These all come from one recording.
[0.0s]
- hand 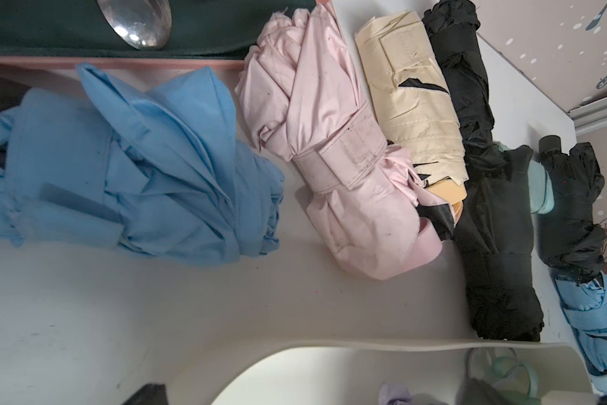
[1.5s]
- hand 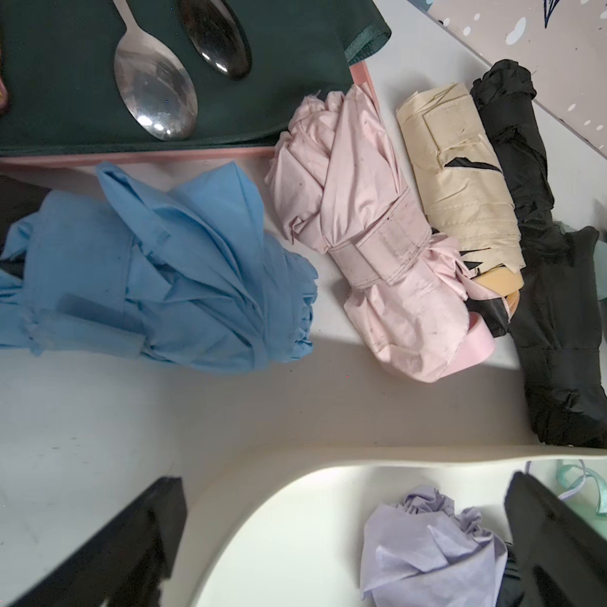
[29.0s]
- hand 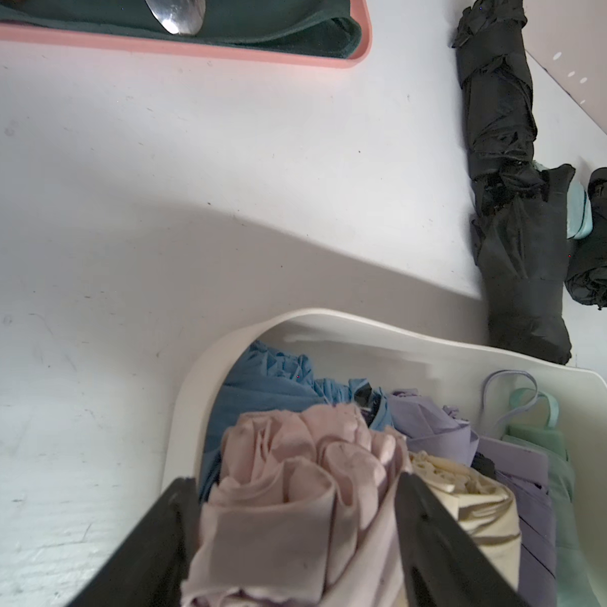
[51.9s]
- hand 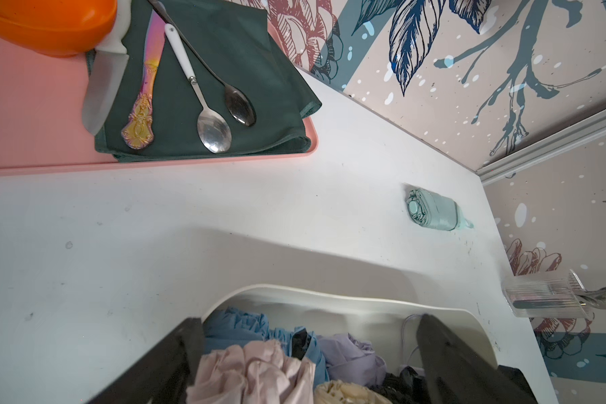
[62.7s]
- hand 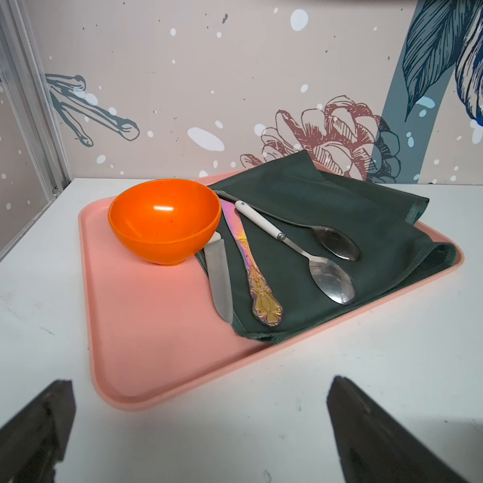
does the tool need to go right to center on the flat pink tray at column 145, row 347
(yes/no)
No.
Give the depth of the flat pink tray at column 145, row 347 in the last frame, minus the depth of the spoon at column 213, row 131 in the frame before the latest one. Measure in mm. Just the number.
-54
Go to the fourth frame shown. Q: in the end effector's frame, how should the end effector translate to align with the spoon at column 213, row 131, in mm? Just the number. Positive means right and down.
(-116, -32)
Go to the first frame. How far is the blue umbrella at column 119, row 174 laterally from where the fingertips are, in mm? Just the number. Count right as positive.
-78
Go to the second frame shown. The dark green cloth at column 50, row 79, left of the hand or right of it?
left
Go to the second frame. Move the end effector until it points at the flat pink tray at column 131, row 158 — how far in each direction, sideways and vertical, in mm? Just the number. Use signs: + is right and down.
(-108, -69)
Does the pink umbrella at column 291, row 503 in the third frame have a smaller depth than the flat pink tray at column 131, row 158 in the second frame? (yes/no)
Yes.
